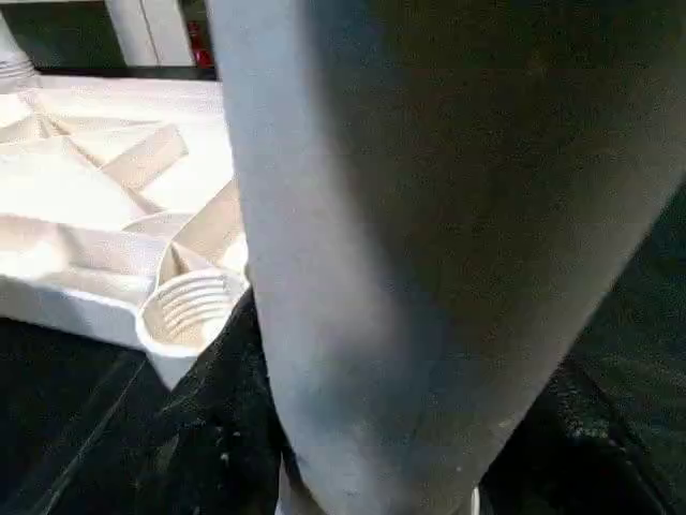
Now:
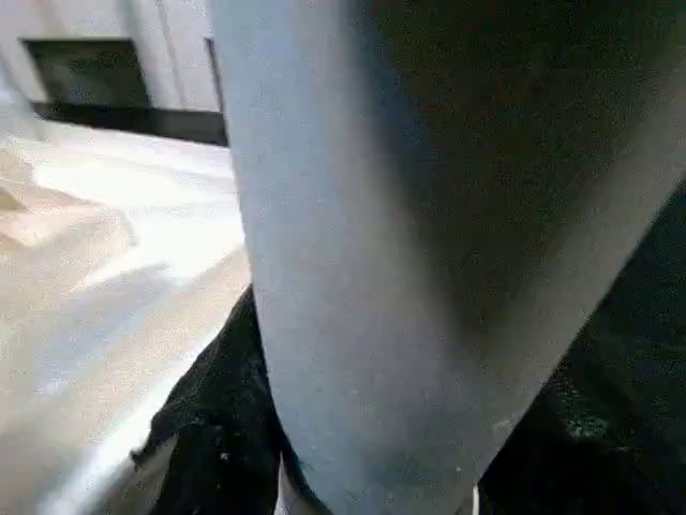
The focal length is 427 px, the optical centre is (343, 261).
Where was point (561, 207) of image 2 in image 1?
on the gripper
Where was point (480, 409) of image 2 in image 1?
on the gripper
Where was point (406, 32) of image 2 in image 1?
out of view
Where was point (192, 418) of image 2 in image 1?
on the gripper
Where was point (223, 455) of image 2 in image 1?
on the gripper
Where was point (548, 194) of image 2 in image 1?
on the gripper
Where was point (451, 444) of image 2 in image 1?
on the gripper
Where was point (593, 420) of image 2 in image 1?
on the gripper
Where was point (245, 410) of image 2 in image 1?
on the gripper
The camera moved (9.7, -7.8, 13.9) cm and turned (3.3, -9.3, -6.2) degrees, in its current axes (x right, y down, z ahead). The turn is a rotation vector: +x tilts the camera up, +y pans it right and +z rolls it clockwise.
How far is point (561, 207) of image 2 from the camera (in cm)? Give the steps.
In image 1: it moves with the camera, so can't triangulate
Depth ≈ 3.9 cm
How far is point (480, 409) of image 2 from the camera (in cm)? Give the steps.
In image 1: it moves with the camera, so can't triangulate
Depth ≈ 5.8 cm
